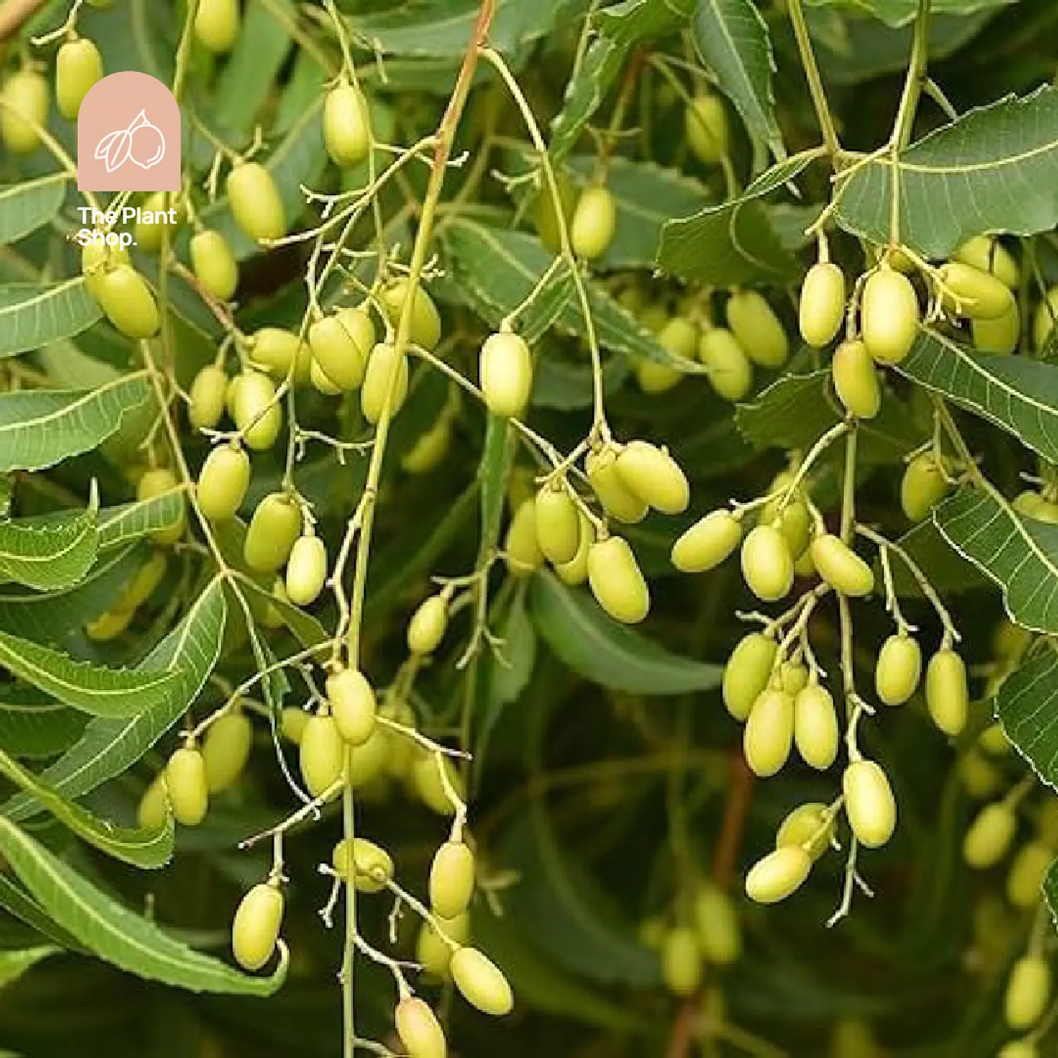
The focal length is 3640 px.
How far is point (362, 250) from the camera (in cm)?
80.7
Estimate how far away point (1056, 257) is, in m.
0.80
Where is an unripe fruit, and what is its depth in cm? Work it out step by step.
Location: (889, 315)
Edges: (888, 268), (889, 363)
Span in the image = √((889 − 888)² + (363 − 268)²) = 95 px
True span ≈ 1.7 cm
Depth = focal length × true span ÷ span in the image = 3640 × 1.7 ÷ 95 = 65.1 cm
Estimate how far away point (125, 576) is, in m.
0.73
